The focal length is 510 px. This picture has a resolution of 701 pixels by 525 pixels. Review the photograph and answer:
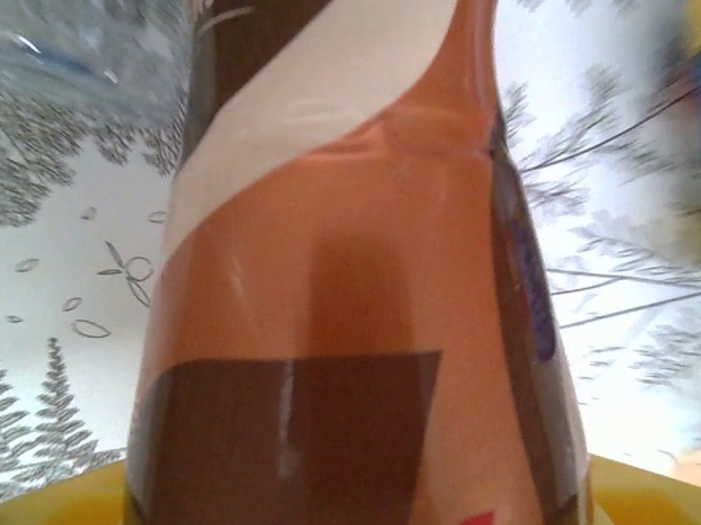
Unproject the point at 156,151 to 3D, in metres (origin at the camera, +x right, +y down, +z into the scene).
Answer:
(-0.051, -0.029, 0.135)

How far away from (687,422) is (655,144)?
3.07 inches

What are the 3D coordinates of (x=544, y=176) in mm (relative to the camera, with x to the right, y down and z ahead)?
(52, -23, 138)

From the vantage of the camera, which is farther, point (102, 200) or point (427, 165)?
point (102, 200)

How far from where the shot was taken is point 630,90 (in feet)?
0.451

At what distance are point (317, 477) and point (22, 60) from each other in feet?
0.461

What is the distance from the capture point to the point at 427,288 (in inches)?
1.91

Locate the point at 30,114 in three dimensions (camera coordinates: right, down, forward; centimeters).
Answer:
(-8.4, -3.9, 13.4)

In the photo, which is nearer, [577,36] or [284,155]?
[284,155]

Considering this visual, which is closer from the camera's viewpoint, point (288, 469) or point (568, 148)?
point (288, 469)

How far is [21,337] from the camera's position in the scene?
0.136 metres

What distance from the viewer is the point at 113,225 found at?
0.444 ft

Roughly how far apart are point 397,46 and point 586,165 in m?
0.104

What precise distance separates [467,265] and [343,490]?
2.4 cm

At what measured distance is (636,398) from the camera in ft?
0.459

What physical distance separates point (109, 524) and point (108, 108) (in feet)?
0.338

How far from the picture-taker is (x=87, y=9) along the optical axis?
134mm

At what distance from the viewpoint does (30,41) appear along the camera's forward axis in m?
0.134

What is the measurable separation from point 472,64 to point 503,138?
0.080 m

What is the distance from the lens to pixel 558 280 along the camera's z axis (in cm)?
13.8

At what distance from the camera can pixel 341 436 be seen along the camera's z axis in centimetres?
4.6
